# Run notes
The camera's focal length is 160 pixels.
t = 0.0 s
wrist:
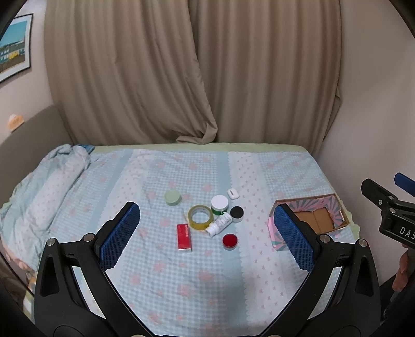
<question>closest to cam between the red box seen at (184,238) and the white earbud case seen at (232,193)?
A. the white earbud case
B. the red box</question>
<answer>B. the red box</answer>
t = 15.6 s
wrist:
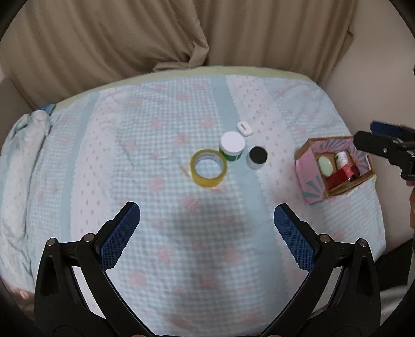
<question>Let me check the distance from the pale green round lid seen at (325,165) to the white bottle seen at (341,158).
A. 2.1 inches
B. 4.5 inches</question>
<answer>B. 4.5 inches</answer>
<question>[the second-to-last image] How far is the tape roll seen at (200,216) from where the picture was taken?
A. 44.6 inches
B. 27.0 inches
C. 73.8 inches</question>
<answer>B. 27.0 inches</answer>
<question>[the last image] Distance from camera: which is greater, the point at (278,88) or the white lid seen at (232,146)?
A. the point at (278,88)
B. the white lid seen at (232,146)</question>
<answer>A. the point at (278,88)</answer>
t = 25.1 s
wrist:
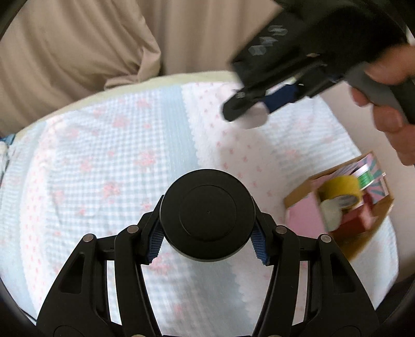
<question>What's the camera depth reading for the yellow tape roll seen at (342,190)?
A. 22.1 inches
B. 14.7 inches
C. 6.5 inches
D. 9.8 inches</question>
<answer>D. 9.8 inches</answer>
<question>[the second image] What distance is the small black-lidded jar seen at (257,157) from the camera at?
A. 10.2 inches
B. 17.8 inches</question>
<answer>B. 17.8 inches</answer>
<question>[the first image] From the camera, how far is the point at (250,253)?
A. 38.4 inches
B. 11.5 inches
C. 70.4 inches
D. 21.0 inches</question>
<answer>D. 21.0 inches</answer>
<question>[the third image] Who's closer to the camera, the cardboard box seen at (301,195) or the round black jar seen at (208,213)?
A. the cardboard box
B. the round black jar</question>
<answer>B. the round black jar</answer>
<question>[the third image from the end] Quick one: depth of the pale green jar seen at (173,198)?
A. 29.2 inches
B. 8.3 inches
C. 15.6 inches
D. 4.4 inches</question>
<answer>A. 29.2 inches</answer>
